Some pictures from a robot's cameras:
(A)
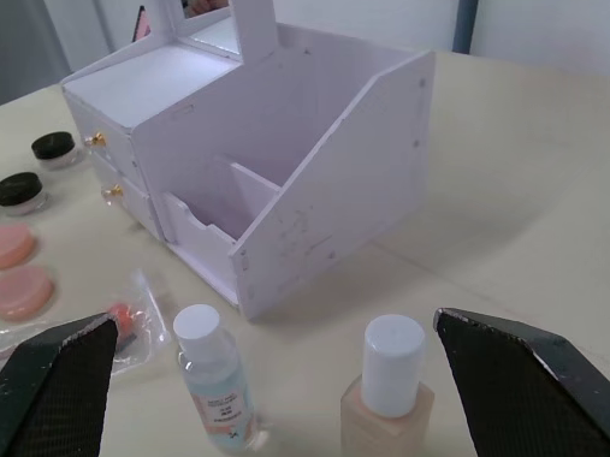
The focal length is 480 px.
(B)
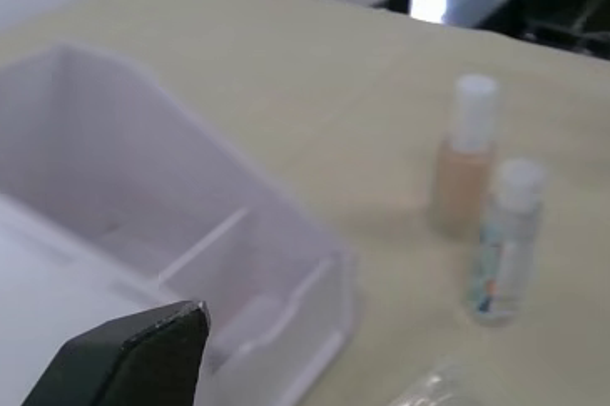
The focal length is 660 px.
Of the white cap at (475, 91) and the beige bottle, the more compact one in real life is the white cap.
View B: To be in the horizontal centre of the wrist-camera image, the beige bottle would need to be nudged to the left.
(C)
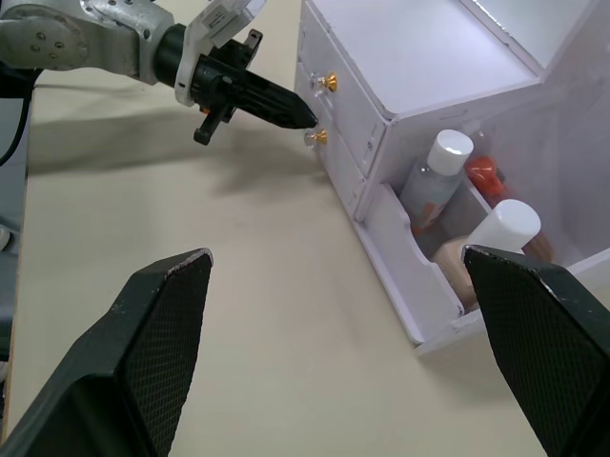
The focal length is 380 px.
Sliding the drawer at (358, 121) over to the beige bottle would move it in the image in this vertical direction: down.
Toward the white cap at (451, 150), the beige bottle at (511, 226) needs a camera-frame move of 0.017 m left, 0.046 m up and 0.034 m forward.
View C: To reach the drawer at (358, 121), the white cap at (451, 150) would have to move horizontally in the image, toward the left.
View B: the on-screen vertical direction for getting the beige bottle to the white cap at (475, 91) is up
